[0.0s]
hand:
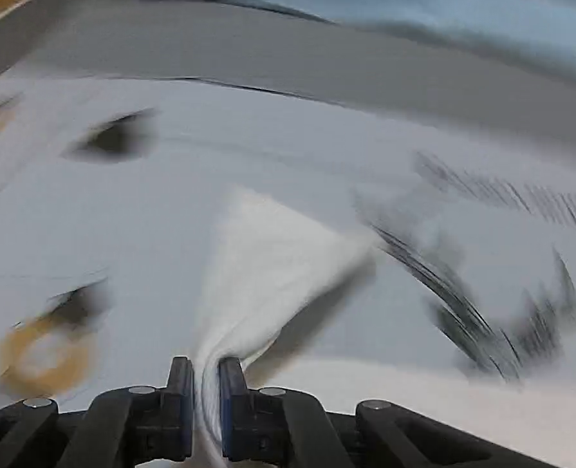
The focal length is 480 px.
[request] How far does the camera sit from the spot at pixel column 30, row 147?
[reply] It's roughly 34.4 centimeters from the lens.
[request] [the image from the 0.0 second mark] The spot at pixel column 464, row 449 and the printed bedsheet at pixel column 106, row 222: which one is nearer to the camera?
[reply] Should be the spot at pixel column 464, row 449.
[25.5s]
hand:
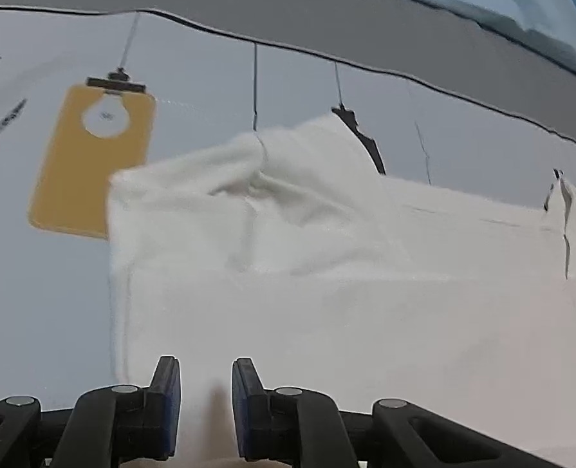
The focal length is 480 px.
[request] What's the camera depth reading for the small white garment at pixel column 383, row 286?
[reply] Looks like 27.8 centimeters.
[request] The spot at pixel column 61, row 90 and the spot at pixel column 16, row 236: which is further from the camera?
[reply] Probably the spot at pixel column 61, row 90.
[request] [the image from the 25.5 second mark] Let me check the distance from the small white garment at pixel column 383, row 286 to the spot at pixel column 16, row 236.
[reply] I'd say 21.0 centimeters.
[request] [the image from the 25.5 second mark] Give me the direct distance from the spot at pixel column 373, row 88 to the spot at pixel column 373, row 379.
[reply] About 24.0 centimeters, straight-line.
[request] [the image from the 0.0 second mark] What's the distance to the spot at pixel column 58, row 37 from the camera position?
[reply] Close to 49.6 centimeters.
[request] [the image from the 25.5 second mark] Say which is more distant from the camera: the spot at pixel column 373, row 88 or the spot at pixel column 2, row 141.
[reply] The spot at pixel column 373, row 88 is further away.
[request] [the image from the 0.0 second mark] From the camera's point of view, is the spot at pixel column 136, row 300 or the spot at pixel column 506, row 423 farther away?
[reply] The spot at pixel column 136, row 300, I'd say.
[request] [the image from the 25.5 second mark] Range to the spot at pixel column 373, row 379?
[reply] The spot at pixel column 373, row 379 sits about 24.8 centimeters away.
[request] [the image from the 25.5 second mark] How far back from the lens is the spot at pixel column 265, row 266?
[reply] I'd say 25.4 centimeters.
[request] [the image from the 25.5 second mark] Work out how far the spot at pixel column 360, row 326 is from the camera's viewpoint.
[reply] The camera is 26.0 centimeters from the spot at pixel column 360, row 326.
